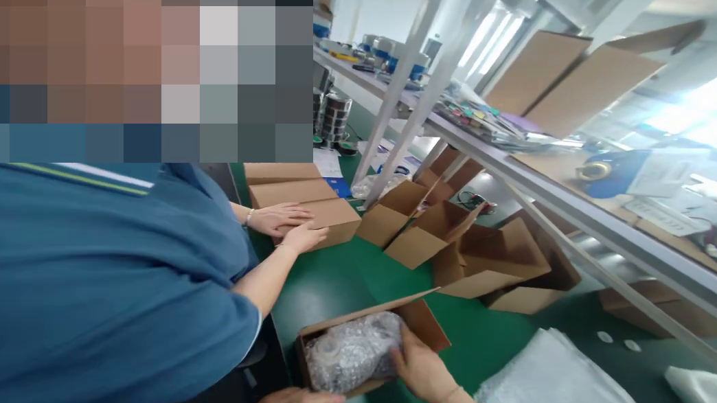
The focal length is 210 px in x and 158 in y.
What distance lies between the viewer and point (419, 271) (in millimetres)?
651

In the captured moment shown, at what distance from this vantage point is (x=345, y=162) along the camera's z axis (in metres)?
1.14

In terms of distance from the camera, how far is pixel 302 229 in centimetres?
45.2

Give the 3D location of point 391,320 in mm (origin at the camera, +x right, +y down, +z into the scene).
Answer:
(67, 320, 400)

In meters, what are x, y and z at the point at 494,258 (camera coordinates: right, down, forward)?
(0.409, 0.226, 0.602)

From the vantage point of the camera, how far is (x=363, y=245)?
2.246 ft

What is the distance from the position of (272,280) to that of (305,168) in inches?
19.21

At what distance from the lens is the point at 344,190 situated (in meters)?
0.92

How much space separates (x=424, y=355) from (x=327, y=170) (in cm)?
92.4

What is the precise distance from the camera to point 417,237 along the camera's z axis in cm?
55.1

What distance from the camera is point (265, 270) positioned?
0.34m

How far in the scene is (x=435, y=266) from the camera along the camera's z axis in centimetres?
64.0

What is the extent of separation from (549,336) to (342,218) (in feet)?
2.41

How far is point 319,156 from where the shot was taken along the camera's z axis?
1.14 metres

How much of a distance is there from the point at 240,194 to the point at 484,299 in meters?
0.91

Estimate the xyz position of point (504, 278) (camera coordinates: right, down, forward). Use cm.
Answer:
(37.5, 26.1, 50.7)
